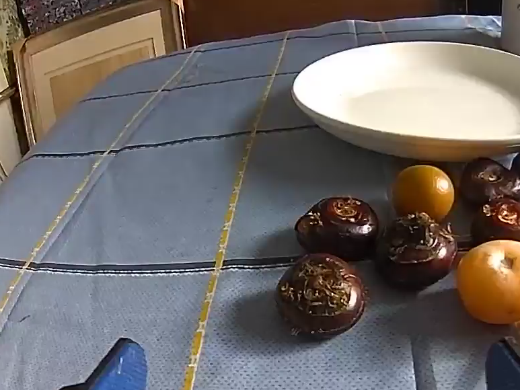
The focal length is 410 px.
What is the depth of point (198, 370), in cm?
18.2
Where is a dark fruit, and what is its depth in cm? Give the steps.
Position in the image: (319, 293)
Opposite edges: (285, 319), (356, 272)
Size in pixels = sqrt((356 - 285)**2 + (319 - 272)**2) = 85 px
Real size ~ 4.0 cm
Distance = focal length * real size / size in pixels = 410 * 4.0 / 85 = 19.3 cm
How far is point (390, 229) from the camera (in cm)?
20.9
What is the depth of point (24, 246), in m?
0.27
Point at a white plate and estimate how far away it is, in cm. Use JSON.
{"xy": [427, 101], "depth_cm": 36.7}
